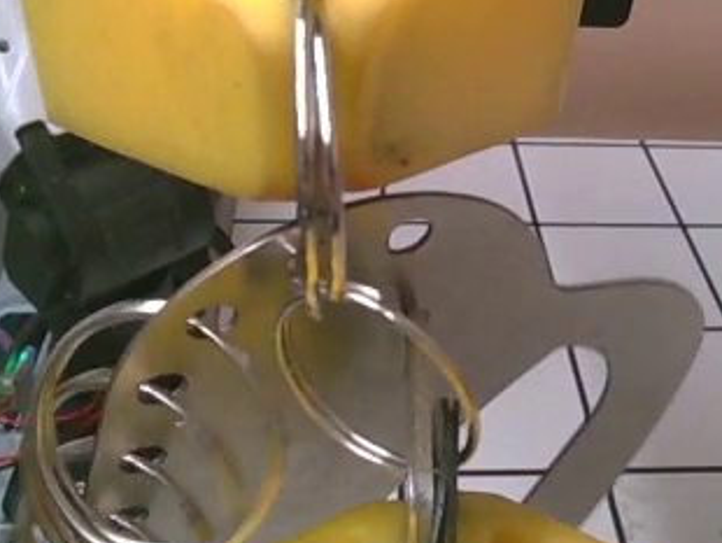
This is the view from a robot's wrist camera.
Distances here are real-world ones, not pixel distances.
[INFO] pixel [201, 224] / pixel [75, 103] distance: 342 millimeters
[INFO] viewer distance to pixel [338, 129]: 60 millimeters
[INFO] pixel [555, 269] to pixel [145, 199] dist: 274 millimeters
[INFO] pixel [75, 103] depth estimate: 80 millimeters
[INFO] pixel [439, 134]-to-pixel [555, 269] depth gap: 498 millimeters
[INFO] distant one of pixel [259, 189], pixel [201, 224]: Pixel [201, 224]
